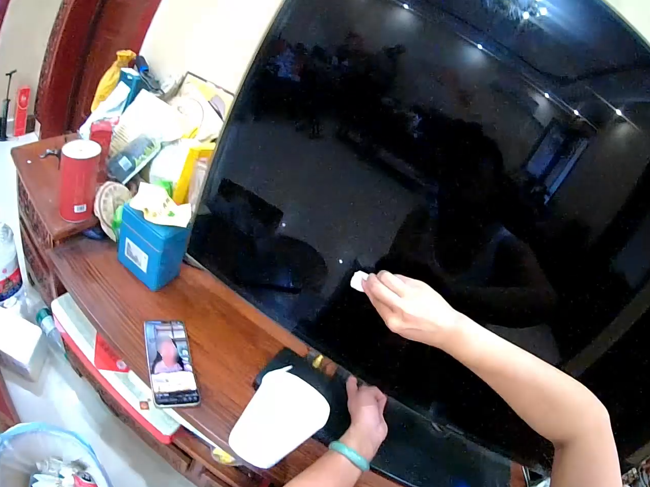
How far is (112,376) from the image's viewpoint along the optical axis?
429mm

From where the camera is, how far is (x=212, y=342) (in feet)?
1.69

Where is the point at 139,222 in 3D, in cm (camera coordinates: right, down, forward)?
(-32.4, -3.9, 48.0)

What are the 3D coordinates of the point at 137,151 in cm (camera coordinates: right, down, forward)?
(-44.9, -22.3, 63.0)

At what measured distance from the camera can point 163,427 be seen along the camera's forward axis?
1.371 ft

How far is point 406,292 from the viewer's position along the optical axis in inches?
14.45

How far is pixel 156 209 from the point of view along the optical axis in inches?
19.09

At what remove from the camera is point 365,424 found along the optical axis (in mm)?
395

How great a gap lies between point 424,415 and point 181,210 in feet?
1.95

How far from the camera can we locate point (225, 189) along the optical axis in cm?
145.1

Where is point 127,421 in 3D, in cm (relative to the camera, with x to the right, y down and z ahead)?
(-44.3, 38.0, 50.7)

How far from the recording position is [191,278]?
2.031 ft

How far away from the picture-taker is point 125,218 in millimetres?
488
